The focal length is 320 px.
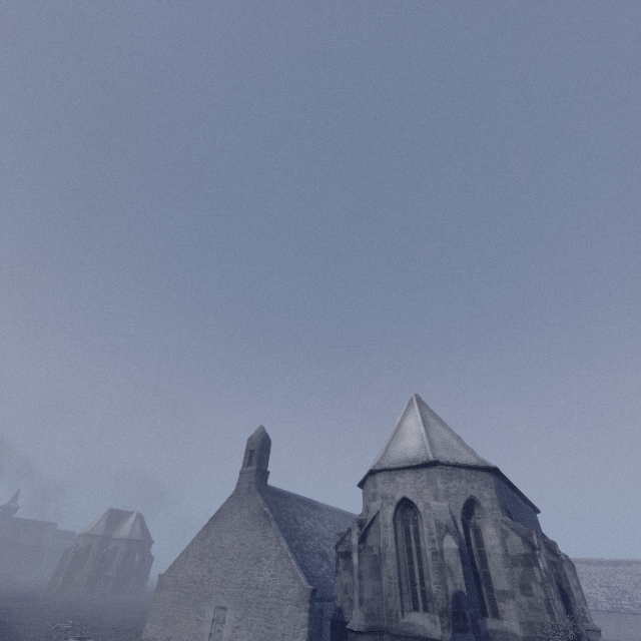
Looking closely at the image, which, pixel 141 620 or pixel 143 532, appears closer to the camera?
pixel 141 620

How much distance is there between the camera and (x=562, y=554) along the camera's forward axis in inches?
715

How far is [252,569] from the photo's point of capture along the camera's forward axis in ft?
62.6

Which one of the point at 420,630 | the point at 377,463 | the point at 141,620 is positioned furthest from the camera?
the point at 141,620

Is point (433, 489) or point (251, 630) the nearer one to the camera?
point (433, 489)

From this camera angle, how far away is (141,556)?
189 ft

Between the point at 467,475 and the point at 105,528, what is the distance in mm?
71104

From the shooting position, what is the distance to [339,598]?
45.5 feet

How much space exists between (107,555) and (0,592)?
47.9 feet

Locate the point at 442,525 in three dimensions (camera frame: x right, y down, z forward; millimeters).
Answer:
(4325, 7279, 11391)

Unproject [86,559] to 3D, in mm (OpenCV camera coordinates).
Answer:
(-40087, 40946, 54938)

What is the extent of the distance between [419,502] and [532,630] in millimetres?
4733

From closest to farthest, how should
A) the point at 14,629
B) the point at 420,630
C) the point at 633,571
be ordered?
1. the point at 420,630
2. the point at 14,629
3. the point at 633,571

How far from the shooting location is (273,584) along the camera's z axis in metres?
17.7

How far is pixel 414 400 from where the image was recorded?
17984 millimetres

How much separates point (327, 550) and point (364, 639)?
12354mm

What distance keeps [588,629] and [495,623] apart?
1078cm

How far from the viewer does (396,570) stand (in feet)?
39.5

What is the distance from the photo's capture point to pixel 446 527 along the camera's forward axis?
36.2ft

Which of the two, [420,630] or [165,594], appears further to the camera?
[165,594]

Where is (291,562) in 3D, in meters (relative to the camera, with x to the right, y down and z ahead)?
(-1.58, 13.38, 17.73)

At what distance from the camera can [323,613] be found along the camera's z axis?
16469 millimetres

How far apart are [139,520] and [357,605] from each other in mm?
68862
